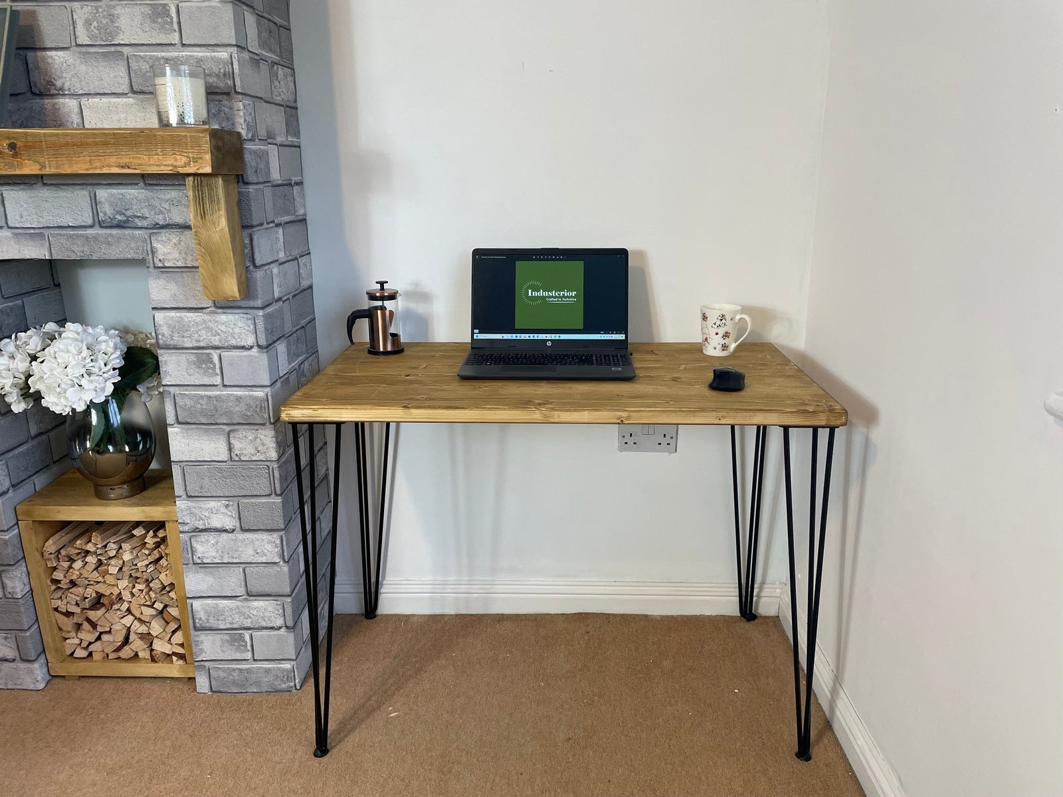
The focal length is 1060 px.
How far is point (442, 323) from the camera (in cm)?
258.9
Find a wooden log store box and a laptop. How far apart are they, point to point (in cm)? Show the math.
Wooden log store box: pixel (107, 579), depth ≈ 245.2 cm
Laptop: pixel (550, 315), depth ≈ 246.8 cm
Difference in the image plane ≈ 118.8 cm
Depth difference = 246.8 - 245.2 = 1.6 cm
Total distance = √(difference in the image plane² + depth difference²) = √(118.8² + 1.6²) = 118.8 cm
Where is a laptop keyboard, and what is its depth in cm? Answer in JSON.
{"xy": [547, 359], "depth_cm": 238.1}
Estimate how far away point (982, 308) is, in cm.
179.4
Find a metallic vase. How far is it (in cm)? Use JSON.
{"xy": [113, 445], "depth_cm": 238.9}
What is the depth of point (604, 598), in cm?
276.1
